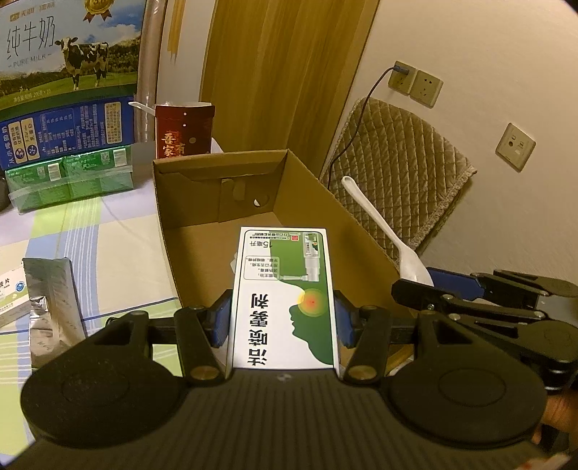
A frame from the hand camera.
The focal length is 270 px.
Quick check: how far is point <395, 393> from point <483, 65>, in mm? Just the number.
754
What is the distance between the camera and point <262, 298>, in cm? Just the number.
14
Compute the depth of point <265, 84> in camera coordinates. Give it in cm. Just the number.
66
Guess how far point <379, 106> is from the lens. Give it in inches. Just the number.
27
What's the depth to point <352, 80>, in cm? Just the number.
80
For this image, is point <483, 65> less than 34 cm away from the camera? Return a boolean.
False
